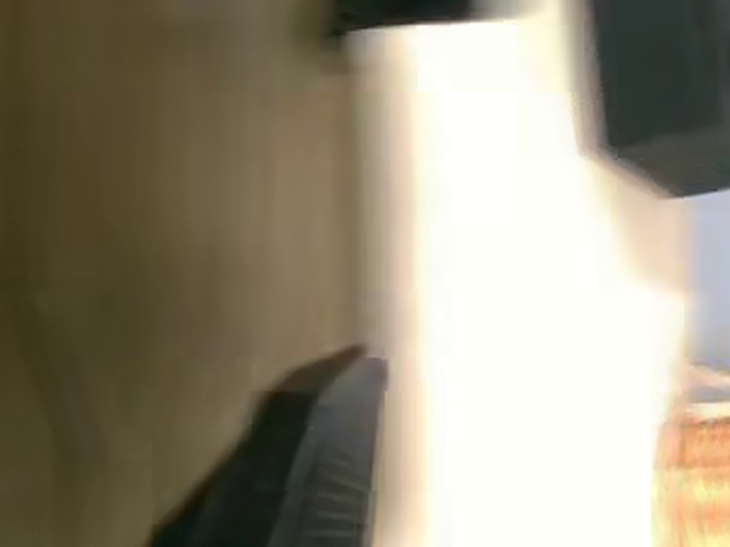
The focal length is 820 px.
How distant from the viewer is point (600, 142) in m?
0.45

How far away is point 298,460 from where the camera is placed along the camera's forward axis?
0.07m

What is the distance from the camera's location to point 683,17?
0.42m

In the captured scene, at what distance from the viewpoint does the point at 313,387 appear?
0.262 ft

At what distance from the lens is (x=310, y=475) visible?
2.74 inches

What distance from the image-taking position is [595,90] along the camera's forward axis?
0.45m

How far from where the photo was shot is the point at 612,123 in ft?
1.44

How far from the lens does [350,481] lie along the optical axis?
8.1cm
